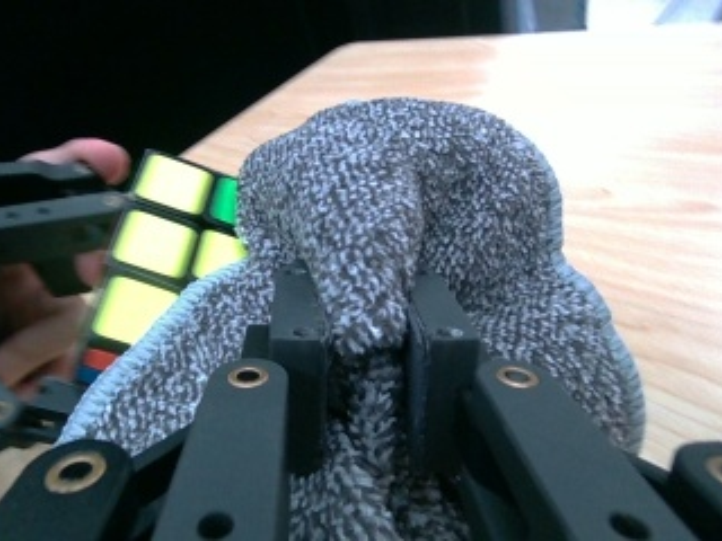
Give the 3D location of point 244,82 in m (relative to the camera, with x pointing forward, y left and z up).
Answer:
(1.168, 0.284, 0.458)

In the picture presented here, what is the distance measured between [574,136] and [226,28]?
0.986 metres

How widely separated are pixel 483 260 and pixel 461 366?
0.116 feet

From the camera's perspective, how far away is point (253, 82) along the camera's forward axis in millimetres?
1188

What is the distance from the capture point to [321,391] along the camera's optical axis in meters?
0.075

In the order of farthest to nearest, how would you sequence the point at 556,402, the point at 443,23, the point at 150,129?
the point at 443,23
the point at 150,129
the point at 556,402

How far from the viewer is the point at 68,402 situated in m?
0.131

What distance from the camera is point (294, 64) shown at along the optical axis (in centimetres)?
128.1

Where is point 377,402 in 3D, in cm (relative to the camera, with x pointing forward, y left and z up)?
(8.2, -0.3, -2.2)

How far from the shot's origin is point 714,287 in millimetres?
237

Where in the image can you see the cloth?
(423, 213)

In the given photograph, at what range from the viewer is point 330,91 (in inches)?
21.79

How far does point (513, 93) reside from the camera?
431mm

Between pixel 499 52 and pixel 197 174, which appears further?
pixel 499 52

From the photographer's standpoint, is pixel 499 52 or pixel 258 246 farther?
pixel 499 52

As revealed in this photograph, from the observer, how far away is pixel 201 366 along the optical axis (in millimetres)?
90

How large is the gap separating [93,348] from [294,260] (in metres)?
0.084

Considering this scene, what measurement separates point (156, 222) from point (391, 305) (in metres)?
0.113
